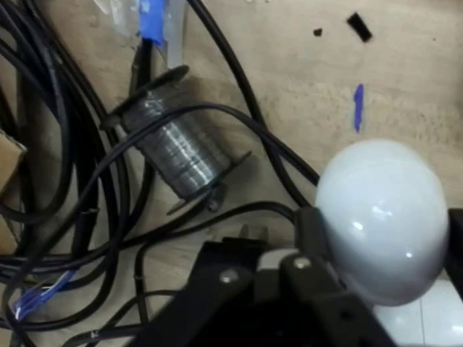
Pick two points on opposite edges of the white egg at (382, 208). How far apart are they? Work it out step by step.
Actual size ~ 5.2 cm
Edges: (362, 142), (410, 301)
Apparent size = sqrt((410 - 362)**2 + (301 - 142)**2) = 166 px
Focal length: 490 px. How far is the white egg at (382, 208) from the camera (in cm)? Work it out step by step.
Depth = focal length * actual size / apparent size = 490 * 5.2 / 166 = 15.3 cm
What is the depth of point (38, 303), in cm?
31.4
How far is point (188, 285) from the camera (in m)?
0.115
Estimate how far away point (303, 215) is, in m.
0.159
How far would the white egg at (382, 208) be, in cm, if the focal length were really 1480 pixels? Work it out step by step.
Depth = focal length * actual size / apparent size = 1480 * 5.2 / 166 = 46.4 cm
